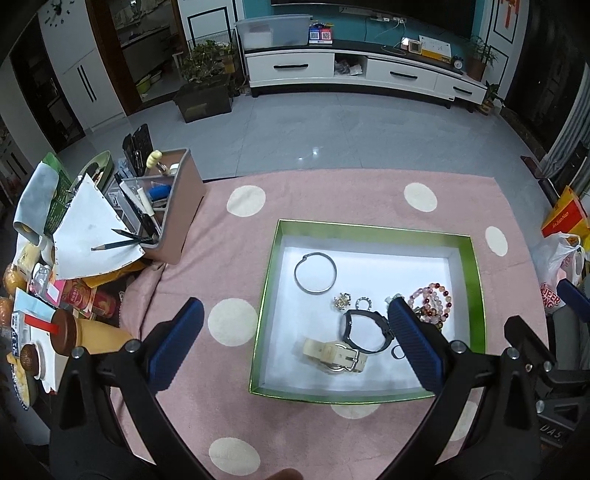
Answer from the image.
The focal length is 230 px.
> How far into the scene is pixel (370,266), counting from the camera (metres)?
0.31 metres
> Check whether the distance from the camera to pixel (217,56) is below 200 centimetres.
yes
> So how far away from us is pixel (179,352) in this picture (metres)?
0.08 metres
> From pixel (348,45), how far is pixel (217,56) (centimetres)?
94 centimetres
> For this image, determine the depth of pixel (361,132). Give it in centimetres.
120 centimetres
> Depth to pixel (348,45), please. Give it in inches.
46 inches
